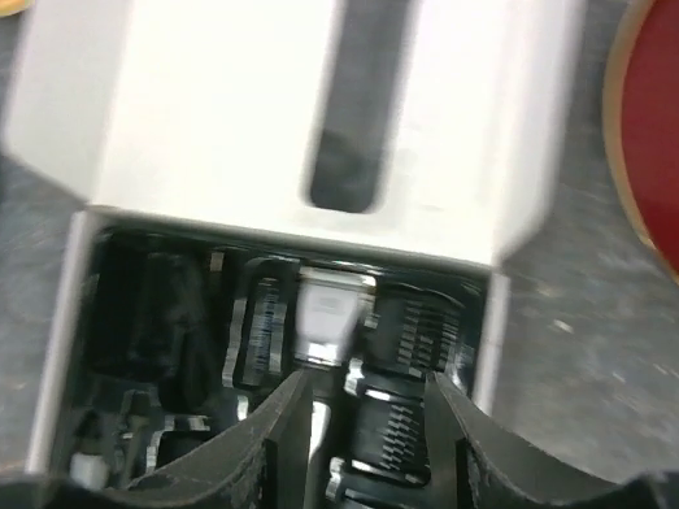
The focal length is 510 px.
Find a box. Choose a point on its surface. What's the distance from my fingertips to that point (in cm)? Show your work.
Where the fingertips would meet: at (368, 383), depth ≈ 14.9 cm
Box: at (339, 159), depth ≈ 29.6 cm
Forward = object depth - fingertip depth = 29.6 - 14.9 = 14.7 cm
Right of the fingertips ≈ -1.9 cm
Down from the fingertips ≈ -11.0 cm
Total distance = √(forward² + right² + down²) = √(14.7² + (-1.9)² + (-11.0)²) = 18.5 cm
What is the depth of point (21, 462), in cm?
39.1
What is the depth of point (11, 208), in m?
0.41
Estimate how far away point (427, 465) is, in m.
0.29
